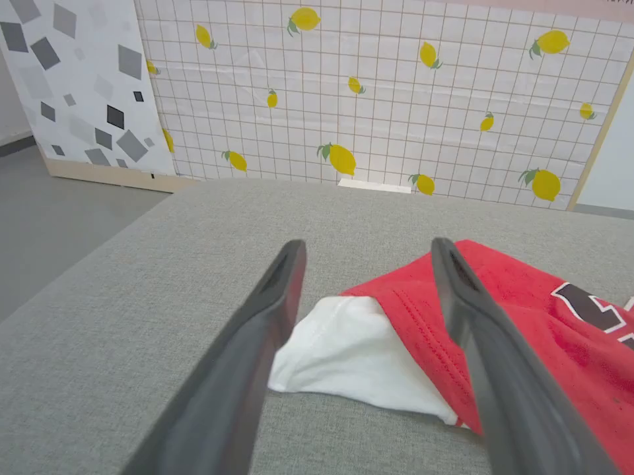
> need distance the spot at pixel (395, 373) to the white sleeve at (345, 349)
Report lengths in centimeters. Format: JSON
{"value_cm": 3.7}
> Which object, the spot at pixel (80, 185) or the spot at pixel (61, 437), has more distance to the camera? Format: JSON
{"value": "spot at pixel (80, 185)"}
> What's the distance from my viewpoint to the white sleeve at (345, 349) in centimeters? Format: JSON
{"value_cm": 19.8}
> How much further from the camera does the spot at pixel (79, 185) appear to be than the spot at pixel (452, 276) in centimeters? Format: JSON
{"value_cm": 116.7}
> For the log: distance between the spot at pixel (452, 276) and the spot at pixel (61, 437) in centimeters? Format: JSON
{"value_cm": 23.8}
> i need the depth for the spot at pixel (452, 31)
Report lengths in centimeters. Format: JSON
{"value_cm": 69.6}
> distance from camera to the spot at pixel (395, 373) in centimeters? Format: JSON
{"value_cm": 20.1}
> How far away from the viewer does the spot at pixel (504, 206) sit in centimeters? Format: JSON
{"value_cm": 39.9}
